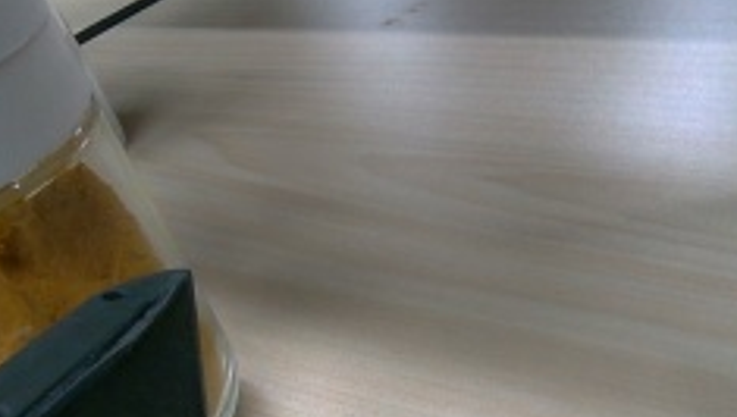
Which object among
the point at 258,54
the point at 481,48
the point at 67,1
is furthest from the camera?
the point at 67,1

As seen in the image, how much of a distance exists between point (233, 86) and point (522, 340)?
22.6 cm

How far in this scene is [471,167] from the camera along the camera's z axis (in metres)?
0.248

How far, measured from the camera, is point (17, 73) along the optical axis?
12.0cm

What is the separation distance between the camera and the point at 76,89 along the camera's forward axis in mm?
132

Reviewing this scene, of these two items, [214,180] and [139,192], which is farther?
[214,180]

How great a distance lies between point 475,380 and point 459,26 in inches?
9.04

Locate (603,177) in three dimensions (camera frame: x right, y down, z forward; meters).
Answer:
(0.080, -0.011, 0.225)

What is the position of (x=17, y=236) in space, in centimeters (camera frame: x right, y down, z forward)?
(-5.9, 0.5, 12.2)

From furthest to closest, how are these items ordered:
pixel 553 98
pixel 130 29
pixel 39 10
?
1. pixel 130 29
2. pixel 553 98
3. pixel 39 10

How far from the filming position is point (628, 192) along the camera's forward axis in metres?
0.216

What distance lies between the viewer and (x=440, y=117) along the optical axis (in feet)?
0.926

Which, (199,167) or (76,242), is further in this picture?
(199,167)

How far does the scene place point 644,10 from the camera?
0.322m

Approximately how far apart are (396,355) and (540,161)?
98 millimetres

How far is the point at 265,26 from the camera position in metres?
0.411

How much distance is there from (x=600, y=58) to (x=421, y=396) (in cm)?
19.0

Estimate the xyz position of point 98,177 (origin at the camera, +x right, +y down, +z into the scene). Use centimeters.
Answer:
(-5.0, -0.6, 13.5)

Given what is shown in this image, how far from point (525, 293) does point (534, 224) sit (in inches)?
1.22

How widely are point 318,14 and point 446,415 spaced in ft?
0.990

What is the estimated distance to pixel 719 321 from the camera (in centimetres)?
16.6

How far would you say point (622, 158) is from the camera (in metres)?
0.231

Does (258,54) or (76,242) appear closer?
(76,242)
